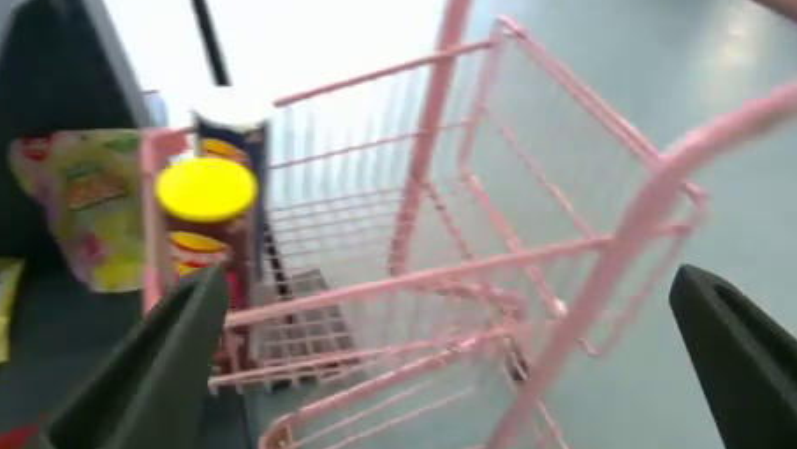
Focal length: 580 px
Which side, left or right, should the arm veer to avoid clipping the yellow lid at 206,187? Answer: Right
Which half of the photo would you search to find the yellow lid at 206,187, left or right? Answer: Left
